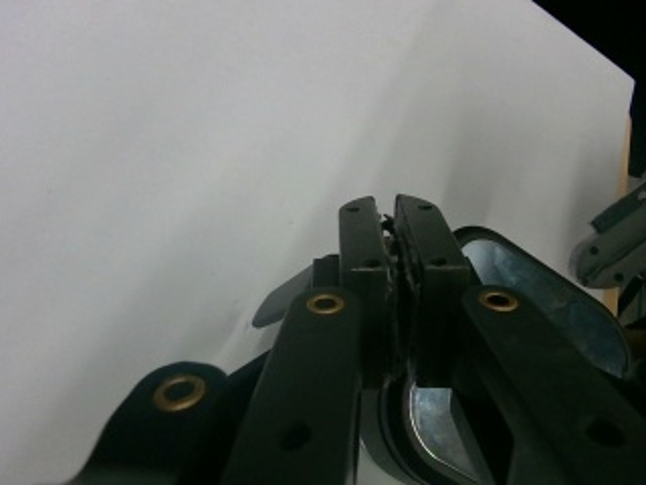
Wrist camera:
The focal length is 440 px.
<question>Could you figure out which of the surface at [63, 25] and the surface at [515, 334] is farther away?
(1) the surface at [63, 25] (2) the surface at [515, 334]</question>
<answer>1</answer>
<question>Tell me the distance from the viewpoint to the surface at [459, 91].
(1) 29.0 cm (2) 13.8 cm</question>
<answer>1</answer>
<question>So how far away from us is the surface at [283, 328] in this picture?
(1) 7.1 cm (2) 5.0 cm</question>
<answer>1</answer>
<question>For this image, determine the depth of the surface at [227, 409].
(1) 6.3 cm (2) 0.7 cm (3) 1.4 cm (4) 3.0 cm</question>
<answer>1</answer>
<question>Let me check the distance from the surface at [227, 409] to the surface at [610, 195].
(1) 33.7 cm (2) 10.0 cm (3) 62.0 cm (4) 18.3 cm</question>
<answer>1</answer>
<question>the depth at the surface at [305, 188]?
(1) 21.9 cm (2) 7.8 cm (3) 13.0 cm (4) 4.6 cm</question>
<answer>1</answer>
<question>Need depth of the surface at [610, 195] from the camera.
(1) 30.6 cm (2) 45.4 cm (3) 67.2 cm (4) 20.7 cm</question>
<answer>1</answer>
